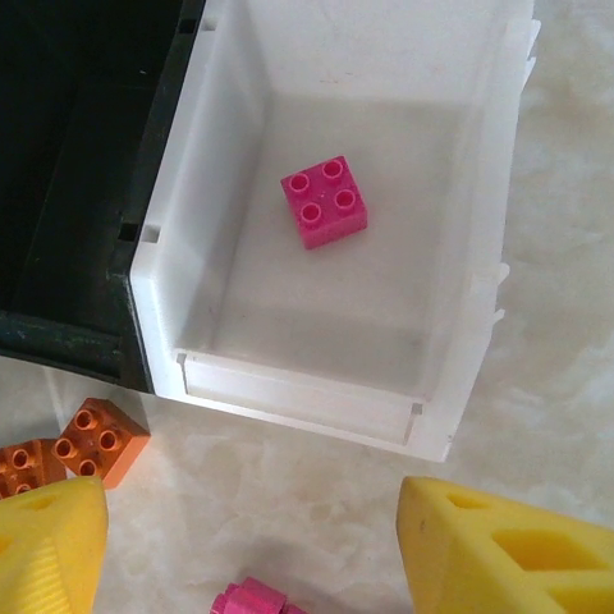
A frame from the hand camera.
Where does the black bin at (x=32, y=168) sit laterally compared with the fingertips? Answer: That's 0.120 m left.
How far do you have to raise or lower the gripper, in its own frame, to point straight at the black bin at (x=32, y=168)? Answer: Go 0.024 m up.
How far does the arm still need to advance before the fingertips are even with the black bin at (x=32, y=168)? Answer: 0.216 m more.
